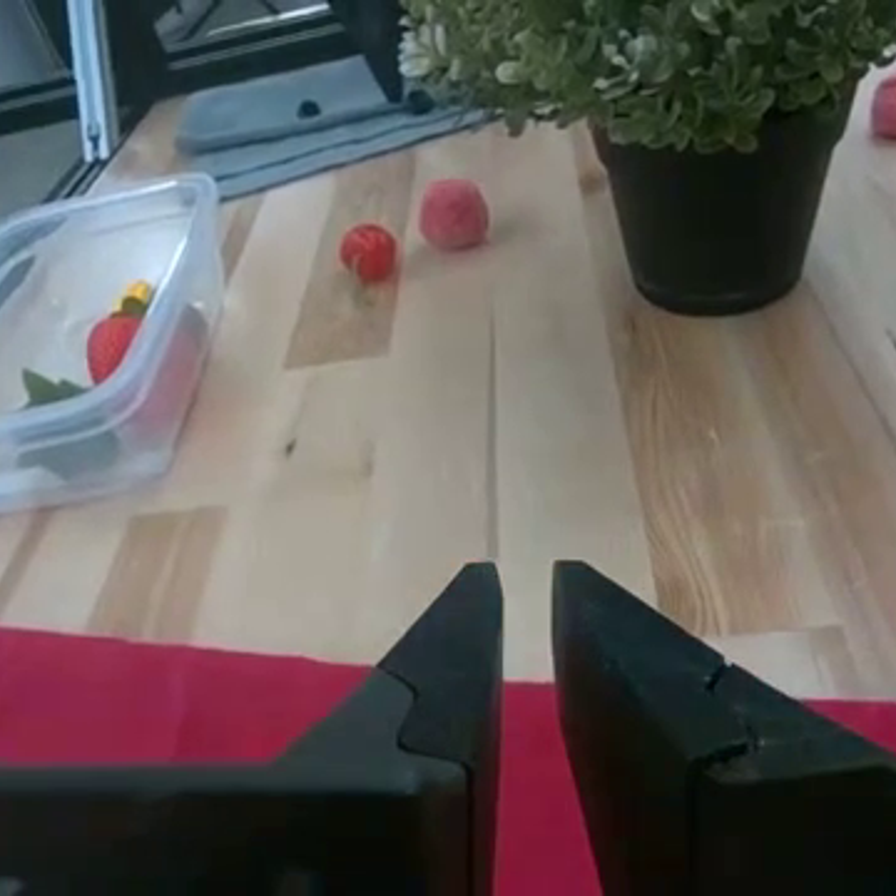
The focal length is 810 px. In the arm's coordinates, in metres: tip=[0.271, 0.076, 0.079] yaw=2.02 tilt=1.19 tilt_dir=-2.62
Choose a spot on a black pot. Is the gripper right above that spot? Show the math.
Black pot: pixel (713, 207)
Spot straight below the gripper: (577, 857)
Gap right in the image: about 0.068 m
Gap up in the image: about 0.180 m
Image right, in the arm's axes = (cos(yaw), sin(yaw)) = (cos(2.02), sin(2.02)) = (-0.434, 0.901)
Image up, in the arm's axes = (-sin(yaw), cos(yaw)) = (-0.901, -0.434)
Move = gap right * image right + gap up * image up = 0.068 * (-0.434, 0.901) + 0.180 * (-0.901, -0.434) = (-0.192, -0.017) m
New position = tip + move = (0.271, 0.076) + (-0.192, -0.017) = (0.079, 0.059) m
Distance to move = sqrt((-0.192)^2 + (-0.017)^2) = 0.193 m
Lined up (within 0.02 m)? 0.193 >= 0.02, so no
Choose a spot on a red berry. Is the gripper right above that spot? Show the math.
Red berry: pixel (364, 245)
Spot straight below the gripper: (577, 857)
Gap right in the image: about -0.064 m
Gap up in the image: about 0.265 m
Image right, in the arm's axes = (cos(yaw), sin(yaw)) = (cos(2.02), sin(2.02)) = (-0.434, 0.901)
Image up, in the arm's axes = (-sin(yaw), cos(yaw)) = (-0.901, -0.434)
Move = gap right * image right + gap up * image up = -0.064 * (-0.434, 0.901) + 0.265 * (-0.901, -0.434) = (-0.211, -0.173) m
New position = tip + move = (0.271, 0.076) + (-0.211, -0.173) = (0.060, -0.097) m
Distance to move = sqrt((-0.211)^2 + (-0.173)^2) = 0.273 m
Lined up (within 0.02 m)? 0.273 >= 0.02, so no
